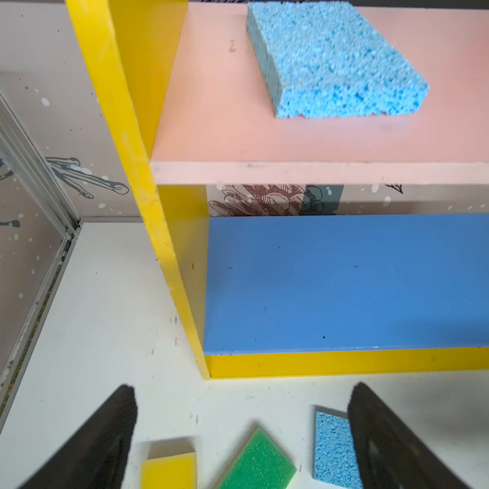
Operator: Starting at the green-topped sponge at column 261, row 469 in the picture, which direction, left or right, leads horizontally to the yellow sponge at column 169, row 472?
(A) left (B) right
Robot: (A) left
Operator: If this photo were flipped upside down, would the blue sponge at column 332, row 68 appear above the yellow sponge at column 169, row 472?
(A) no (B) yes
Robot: (A) no
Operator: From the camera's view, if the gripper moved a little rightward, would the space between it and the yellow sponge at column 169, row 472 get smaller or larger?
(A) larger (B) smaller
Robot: (A) larger
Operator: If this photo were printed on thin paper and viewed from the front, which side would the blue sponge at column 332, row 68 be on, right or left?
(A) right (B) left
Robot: (A) right
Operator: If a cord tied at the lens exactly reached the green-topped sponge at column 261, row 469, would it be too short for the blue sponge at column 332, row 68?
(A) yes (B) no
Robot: (B) no
